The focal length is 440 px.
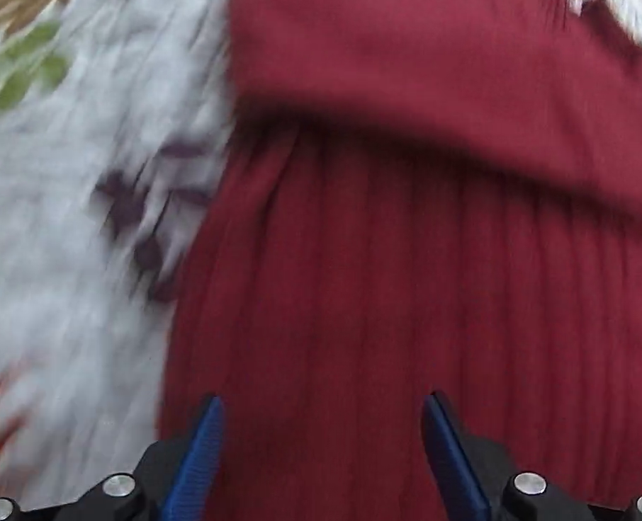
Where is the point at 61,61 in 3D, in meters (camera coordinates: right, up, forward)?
(-0.132, 0.104, 0.178)

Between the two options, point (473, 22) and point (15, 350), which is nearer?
point (15, 350)

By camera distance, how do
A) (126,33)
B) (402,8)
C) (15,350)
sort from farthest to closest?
(402,8)
(126,33)
(15,350)

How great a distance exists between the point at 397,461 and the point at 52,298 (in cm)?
14.9

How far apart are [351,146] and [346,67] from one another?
0.129ft

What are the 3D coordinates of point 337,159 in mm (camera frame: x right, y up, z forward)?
(7, 43, 181)

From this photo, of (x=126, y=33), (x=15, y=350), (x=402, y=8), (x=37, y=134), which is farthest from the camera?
(x=402, y=8)

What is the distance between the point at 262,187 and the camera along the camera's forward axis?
0.536 feet

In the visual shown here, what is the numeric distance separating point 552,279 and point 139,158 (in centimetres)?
20.0

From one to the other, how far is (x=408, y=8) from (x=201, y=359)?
21.9 cm

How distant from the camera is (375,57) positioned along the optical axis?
0.199m

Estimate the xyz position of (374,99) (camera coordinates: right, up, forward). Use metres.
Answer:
(0.023, 0.069, 0.178)

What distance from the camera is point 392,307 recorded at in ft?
0.552

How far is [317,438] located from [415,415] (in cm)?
4.0

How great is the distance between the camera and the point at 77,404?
0.140 meters

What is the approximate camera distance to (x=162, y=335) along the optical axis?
0.504 ft

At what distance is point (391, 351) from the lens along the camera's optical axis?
16.3cm

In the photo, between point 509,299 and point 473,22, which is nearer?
point 509,299

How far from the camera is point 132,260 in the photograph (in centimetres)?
16.0

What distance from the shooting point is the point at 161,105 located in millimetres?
182

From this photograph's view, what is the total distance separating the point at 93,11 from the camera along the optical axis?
19.0 centimetres

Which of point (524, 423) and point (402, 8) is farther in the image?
point (402, 8)

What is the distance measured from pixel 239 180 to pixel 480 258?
110 millimetres
